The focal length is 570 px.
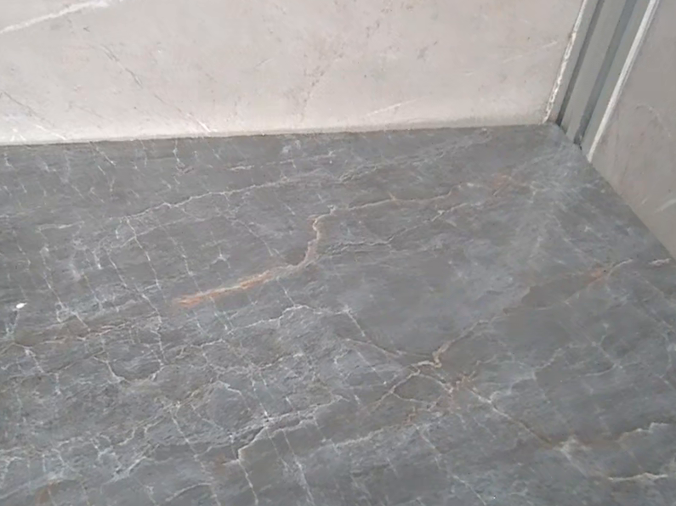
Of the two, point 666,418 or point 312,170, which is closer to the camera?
point 666,418

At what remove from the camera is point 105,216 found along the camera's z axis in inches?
13.59

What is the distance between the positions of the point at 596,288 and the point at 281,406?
7.49 inches

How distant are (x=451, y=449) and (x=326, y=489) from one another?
0.057 m

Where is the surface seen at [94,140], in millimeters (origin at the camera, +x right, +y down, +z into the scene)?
(-186, -78, 439)

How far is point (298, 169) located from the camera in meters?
0.399

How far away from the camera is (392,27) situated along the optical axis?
0.432 metres

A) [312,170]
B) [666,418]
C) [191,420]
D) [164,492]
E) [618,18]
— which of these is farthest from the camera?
[618,18]

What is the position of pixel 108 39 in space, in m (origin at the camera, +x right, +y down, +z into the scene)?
(-0.158, -0.133, 0.402)

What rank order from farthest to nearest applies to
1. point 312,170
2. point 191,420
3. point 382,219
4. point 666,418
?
1. point 312,170
2. point 382,219
3. point 666,418
4. point 191,420

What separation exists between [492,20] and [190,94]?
0.223 meters

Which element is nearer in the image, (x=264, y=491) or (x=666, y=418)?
(x=264, y=491)

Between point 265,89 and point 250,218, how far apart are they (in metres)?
0.128

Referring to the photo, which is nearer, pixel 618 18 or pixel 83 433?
pixel 83 433

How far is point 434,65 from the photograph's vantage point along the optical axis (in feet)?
1.482

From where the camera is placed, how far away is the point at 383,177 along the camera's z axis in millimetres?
400

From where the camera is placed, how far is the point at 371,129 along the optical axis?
471mm

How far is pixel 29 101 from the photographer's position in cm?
41.5

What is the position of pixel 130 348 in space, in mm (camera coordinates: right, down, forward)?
(-102, 44, 269)

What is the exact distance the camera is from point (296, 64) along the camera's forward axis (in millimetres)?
434

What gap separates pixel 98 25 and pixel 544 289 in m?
0.326

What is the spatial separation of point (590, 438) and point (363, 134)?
26.5cm

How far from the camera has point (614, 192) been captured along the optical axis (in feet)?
1.324
